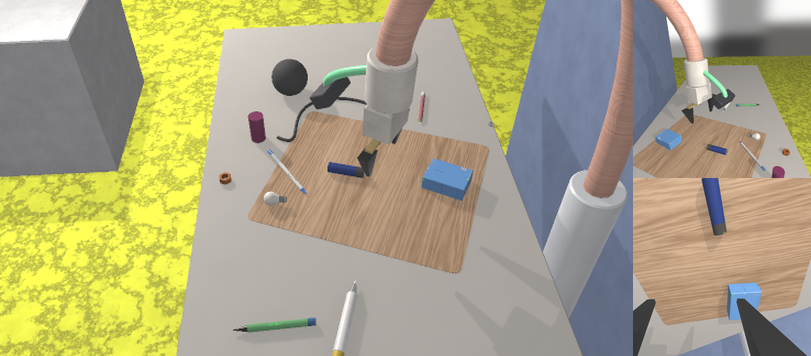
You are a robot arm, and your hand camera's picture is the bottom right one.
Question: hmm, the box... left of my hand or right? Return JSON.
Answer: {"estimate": "right"}

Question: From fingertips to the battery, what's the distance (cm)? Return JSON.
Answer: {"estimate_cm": 10.9}

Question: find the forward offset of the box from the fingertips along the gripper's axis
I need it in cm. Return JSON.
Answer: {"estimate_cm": 6.2}

